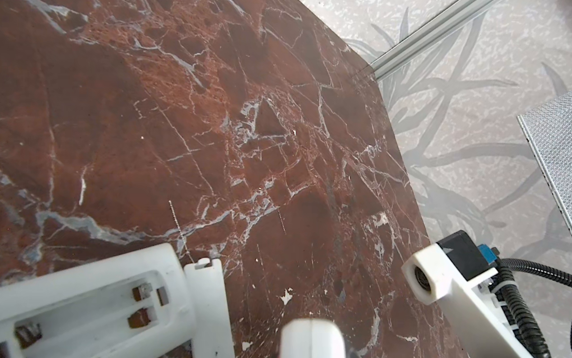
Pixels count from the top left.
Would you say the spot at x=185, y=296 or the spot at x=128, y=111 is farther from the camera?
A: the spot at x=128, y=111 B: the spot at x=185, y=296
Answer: A
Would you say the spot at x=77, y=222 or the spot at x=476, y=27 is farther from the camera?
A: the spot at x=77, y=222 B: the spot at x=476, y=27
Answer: B
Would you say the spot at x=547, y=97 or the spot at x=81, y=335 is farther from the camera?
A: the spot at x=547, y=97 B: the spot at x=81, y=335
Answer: A
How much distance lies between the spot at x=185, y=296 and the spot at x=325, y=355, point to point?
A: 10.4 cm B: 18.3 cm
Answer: A
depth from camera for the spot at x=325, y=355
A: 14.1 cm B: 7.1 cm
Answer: B
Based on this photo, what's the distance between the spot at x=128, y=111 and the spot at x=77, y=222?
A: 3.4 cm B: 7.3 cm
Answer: B
